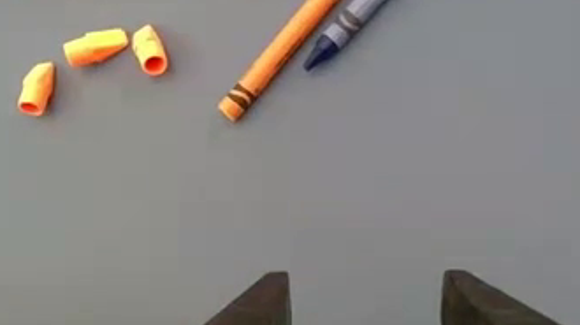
How far away is the blue crayon located at 336,37 from the hand's fingertips?
Answer: about 12.4 centimeters
